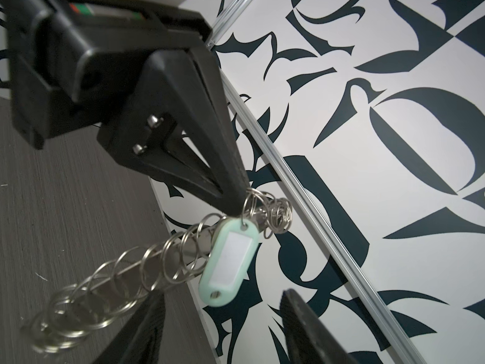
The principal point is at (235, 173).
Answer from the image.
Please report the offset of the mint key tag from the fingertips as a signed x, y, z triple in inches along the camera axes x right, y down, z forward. (-0.2, 0.1, 0.7)
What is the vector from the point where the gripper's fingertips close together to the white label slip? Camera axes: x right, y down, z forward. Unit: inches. (0.2, -0.5, 0.6)
